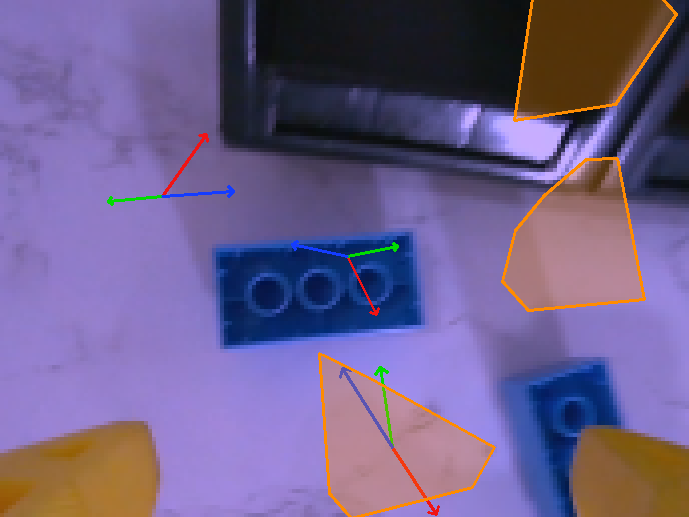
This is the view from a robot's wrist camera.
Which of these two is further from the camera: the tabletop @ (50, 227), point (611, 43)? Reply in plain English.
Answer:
The tabletop @ (50, 227) is more distant.
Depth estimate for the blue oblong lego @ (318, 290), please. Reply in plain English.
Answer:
I'd estimate 178 millimetres.
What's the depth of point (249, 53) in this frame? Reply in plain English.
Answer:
The depth is 151 millimetres.
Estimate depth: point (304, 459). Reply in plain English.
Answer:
188 millimetres from the camera.
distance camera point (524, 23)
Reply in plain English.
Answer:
Approximately 219 millimetres.
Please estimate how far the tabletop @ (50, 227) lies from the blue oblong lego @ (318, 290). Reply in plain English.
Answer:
Somewhere around 94 millimetres.
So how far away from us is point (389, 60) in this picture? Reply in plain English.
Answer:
Its depth is about 209 millimetres.
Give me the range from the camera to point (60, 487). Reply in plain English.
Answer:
Around 69 millimetres.
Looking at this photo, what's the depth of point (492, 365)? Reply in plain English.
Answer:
201 millimetres, roughly.
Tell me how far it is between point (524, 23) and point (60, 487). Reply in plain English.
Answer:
About 220 millimetres, straight-line.
